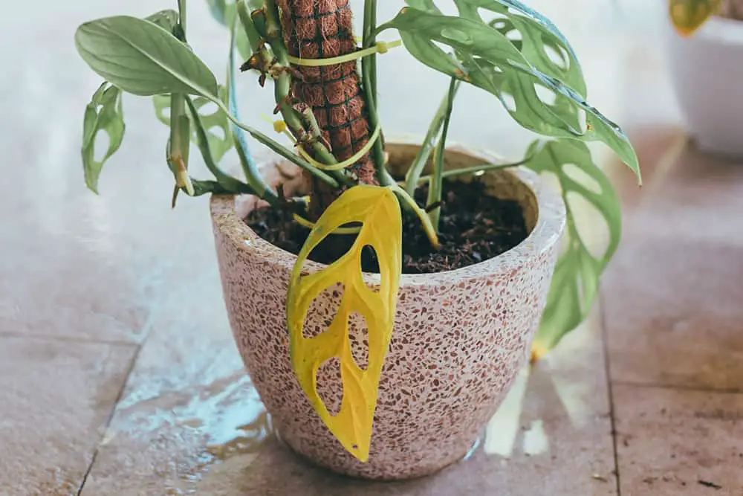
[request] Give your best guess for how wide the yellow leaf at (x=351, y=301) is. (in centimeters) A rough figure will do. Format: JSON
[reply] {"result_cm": 6}
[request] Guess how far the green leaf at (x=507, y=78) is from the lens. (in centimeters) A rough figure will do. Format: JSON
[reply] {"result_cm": 68}
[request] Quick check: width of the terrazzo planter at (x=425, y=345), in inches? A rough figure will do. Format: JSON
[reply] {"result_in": 7}
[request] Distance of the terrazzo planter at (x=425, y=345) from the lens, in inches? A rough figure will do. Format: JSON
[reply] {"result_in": 28}
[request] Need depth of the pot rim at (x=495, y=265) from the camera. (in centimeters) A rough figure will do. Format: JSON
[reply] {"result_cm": 71}
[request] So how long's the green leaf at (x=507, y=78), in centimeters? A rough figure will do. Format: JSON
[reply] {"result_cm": 15}
